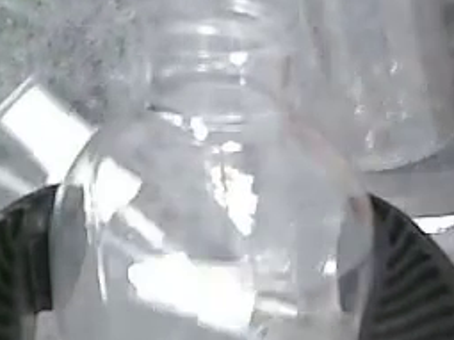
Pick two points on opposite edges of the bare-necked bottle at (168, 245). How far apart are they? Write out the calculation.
Actual size: about 4.9 cm
Edges: (52, 245), (371, 245)
Apparent size = 371 - 52 = 319 px
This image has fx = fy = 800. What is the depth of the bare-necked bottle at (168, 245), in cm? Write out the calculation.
Distance = focal length * actual size / apparent size = 800 * 4.9 / 319 = 12.3 cm
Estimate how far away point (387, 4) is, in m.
0.246
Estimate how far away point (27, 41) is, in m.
0.240
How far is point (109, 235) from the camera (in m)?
0.126
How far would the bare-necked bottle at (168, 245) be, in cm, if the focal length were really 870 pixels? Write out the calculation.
Distance = focal length * actual size / apparent size = 870 * 4.9 / 319 = 13.4 cm
